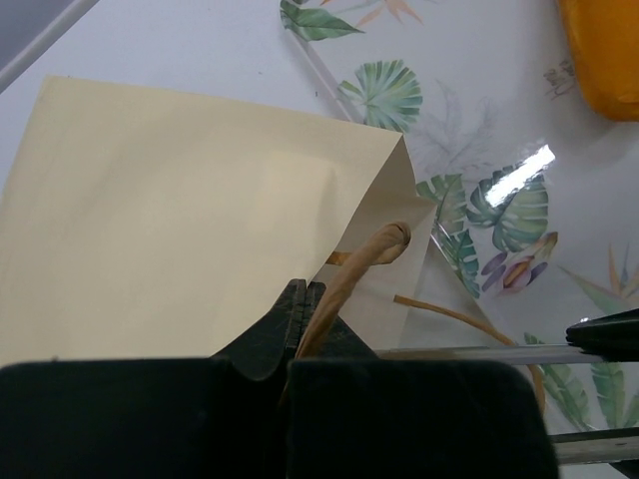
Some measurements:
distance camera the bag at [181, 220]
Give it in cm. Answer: Approx. 21.6 centimeters
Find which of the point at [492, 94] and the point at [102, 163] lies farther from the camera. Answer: The point at [492, 94]
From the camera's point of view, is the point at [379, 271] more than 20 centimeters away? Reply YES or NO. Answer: YES
